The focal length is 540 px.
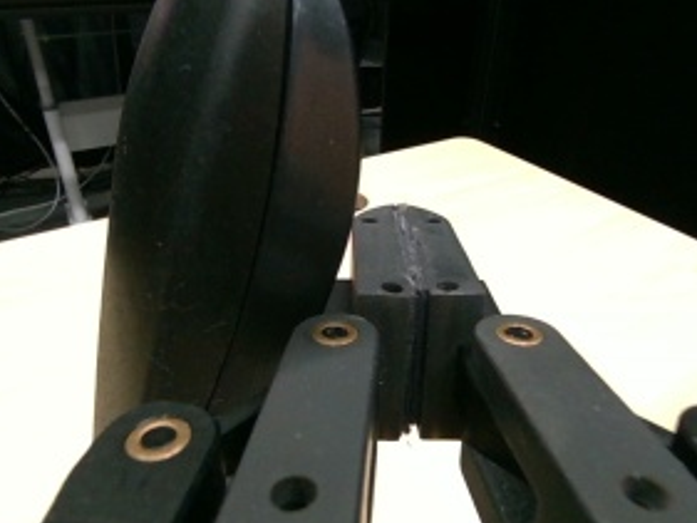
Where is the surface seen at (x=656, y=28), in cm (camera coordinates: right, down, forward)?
(56.4, -42.7, 96.0)

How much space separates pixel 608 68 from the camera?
3.546ft

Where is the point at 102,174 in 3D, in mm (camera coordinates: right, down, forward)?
(-872, -310, 1922)

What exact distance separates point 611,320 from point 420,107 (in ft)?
3.923

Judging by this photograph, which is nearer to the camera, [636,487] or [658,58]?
[636,487]

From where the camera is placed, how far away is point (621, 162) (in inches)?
42.76

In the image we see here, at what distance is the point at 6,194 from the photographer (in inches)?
73.68

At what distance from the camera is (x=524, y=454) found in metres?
0.060

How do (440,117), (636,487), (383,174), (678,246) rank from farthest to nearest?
(440,117), (383,174), (678,246), (636,487)

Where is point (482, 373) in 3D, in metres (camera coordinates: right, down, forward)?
(0.018, 0.015, 0.072)

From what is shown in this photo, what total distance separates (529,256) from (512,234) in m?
0.037

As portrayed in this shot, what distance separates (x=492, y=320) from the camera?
7.8 cm

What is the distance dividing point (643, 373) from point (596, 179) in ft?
2.988

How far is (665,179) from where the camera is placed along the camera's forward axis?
3.252ft

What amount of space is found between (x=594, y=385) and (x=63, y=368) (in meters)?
0.364

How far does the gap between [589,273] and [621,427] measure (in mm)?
435

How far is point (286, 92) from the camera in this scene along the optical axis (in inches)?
3.08

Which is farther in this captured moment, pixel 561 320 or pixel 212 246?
pixel 561 320

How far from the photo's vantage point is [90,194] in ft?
6.110

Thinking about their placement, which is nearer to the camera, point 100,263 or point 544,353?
point 544,353

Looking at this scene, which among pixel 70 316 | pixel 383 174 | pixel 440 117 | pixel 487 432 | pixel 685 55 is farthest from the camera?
pixel 440 117

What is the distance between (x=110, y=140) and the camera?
1661 millimetres

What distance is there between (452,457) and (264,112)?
26.7cm
